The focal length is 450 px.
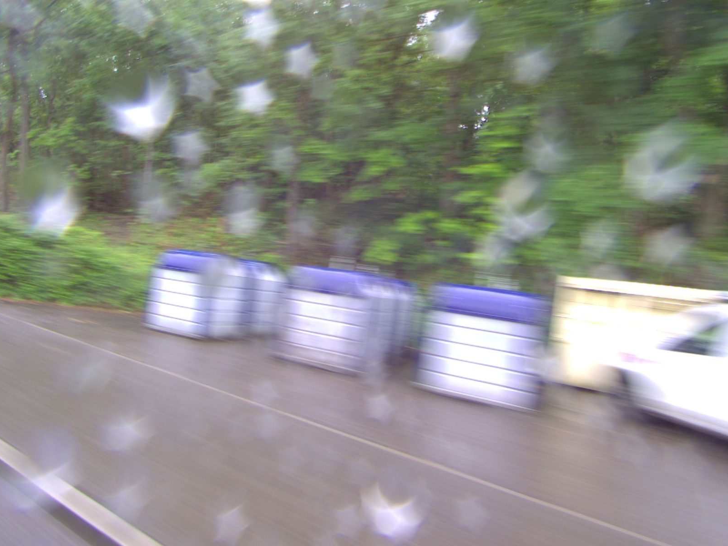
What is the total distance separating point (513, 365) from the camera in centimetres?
636

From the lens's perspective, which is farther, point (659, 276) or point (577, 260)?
point (659, 276)

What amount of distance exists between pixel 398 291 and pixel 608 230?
17.1 feet

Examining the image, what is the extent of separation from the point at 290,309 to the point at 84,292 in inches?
271

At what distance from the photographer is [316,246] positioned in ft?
54.7

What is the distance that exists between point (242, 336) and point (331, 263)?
7639mm

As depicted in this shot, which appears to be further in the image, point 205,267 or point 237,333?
point 237,333

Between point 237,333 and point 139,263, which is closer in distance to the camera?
point 237,333

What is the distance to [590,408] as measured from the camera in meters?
8.64

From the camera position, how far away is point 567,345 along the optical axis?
900 cm

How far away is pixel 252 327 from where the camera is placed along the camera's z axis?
970 cm

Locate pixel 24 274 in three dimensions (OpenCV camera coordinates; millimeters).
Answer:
(-8311, 36, 10939)

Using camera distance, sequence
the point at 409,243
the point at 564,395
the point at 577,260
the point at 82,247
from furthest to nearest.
the point at 409,243 → the point at 82,247 → the point at 577,260 → the point at 564,395

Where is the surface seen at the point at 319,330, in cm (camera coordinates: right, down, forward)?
(-76, 93, 755)

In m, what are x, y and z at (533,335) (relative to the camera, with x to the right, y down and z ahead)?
(2.36, 0.84, 6.26)

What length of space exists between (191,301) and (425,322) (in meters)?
6.78

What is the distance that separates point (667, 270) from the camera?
499 inches

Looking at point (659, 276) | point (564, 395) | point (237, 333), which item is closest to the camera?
point (564, 395)

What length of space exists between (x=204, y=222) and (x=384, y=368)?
13.5 meters

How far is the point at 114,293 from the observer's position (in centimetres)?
1153

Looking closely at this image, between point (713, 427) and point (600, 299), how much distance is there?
3.78 m

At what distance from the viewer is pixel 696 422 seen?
19.2ft

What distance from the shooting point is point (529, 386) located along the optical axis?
622cm
